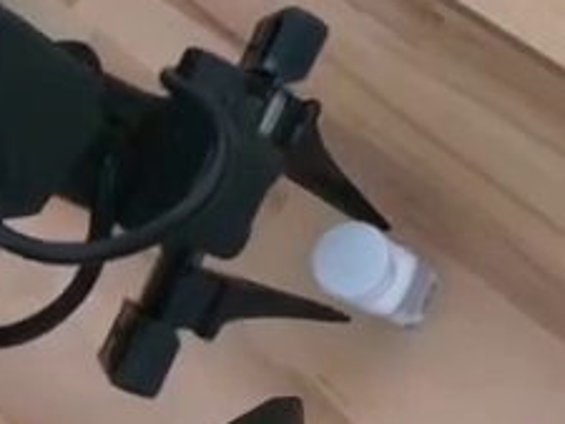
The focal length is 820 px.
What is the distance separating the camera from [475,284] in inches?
17.97

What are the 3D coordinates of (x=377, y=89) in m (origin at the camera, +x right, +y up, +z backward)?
(0.061, 0.077, -0.520)

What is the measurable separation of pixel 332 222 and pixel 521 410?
160 millimetres

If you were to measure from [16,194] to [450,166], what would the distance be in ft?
0.919

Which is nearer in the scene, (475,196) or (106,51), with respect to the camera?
(475,196)

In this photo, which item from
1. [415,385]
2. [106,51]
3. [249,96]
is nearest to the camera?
[249,96]

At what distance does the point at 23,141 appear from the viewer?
0.888 ft

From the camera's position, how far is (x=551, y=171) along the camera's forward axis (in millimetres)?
460

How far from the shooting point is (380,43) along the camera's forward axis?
529 millimetres

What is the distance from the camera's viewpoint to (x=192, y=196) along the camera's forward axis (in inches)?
11.60

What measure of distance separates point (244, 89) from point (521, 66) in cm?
20.9

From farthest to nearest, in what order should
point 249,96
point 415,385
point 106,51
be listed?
point 106,51 > point 415,385 > point 249,96

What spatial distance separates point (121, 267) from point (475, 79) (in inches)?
9.91

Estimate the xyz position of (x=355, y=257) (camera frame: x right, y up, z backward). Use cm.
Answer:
(3.6, -2.2, -39.8)

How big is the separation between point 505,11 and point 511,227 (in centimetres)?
15.4

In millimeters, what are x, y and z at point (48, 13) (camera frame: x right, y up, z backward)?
(-160, 138, -634)

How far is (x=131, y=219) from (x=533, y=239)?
234 mm

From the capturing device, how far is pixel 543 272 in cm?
44.4

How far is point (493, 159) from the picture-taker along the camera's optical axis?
476 mm

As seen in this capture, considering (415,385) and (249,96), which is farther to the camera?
(415,385)

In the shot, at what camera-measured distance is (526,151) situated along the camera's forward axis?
0.470 meters

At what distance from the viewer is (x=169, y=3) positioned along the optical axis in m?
0.599
